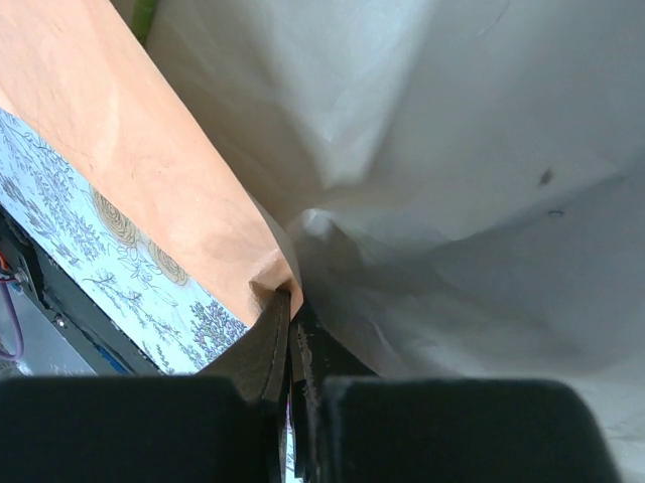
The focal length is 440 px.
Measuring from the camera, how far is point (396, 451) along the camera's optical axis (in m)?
0.03

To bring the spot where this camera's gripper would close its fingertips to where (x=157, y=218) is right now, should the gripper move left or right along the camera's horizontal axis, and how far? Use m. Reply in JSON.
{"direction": "left", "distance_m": 0.052}

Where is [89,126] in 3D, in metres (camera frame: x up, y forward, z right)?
(0.045, 0.165, -0.092)

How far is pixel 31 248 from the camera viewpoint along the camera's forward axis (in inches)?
12.82

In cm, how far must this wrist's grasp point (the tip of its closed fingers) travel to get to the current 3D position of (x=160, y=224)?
5.8

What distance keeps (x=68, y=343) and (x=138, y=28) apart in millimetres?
369

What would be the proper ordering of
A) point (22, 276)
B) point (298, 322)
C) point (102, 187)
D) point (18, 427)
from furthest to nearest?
1. point (22, 276)
2. point (102, 187)
3. point (298, 322)
4. point (18, 427)

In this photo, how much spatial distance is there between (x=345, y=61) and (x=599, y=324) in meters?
0.08

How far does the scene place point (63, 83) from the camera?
0.16 meters

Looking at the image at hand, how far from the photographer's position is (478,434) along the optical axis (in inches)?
1.23

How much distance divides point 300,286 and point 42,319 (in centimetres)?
41.2

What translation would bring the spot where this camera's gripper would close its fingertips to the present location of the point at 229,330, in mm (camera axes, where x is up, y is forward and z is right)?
(-20, 44, -31)

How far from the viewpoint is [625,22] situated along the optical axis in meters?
0.07

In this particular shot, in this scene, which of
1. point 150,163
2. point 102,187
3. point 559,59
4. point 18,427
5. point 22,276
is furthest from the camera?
point 22,276

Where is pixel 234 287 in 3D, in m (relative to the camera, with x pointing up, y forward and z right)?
(-0.016, 0.154, -0.032)

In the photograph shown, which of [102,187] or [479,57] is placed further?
[102,187]

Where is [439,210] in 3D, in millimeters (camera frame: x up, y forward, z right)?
(7, 99, 26)

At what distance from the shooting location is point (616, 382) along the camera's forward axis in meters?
0.09

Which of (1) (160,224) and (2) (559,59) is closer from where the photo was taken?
(2) (559,59)

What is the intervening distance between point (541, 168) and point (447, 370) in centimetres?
6.2

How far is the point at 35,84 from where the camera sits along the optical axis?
17.8 centimetres

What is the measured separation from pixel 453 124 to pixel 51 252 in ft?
1.02

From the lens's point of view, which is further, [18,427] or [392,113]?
[392,113]

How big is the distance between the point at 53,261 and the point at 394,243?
29.8 centimetres

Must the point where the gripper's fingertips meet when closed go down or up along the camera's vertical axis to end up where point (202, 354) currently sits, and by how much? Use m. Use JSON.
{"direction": "down", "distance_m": 0.039}

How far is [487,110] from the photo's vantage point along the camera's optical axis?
84 mm

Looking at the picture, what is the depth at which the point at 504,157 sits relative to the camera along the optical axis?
0.282 feet
